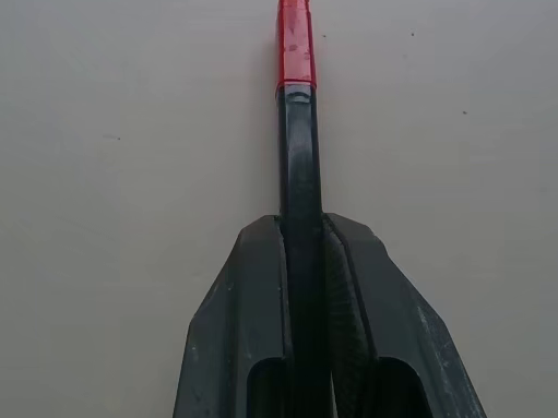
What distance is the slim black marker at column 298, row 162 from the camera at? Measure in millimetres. The camera sees the slim black marker at column 298, row 162 at a depth of 98 millimetres.
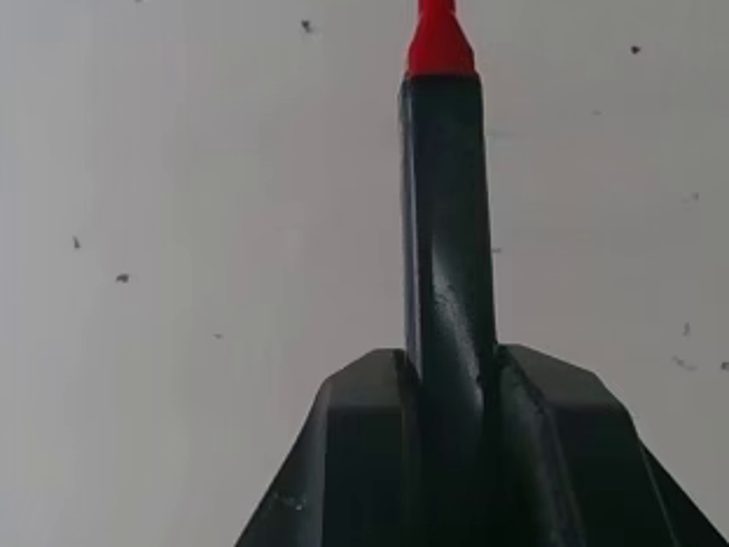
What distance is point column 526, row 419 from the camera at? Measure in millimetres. The camera sees point column 526, row 419 at a depth of 77 millimetres.
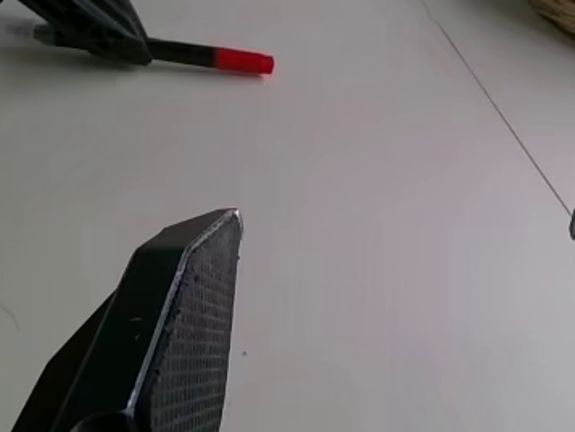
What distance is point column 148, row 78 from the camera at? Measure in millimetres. The camera sees point column 148, row 78 at a depth of 296 millimetres.
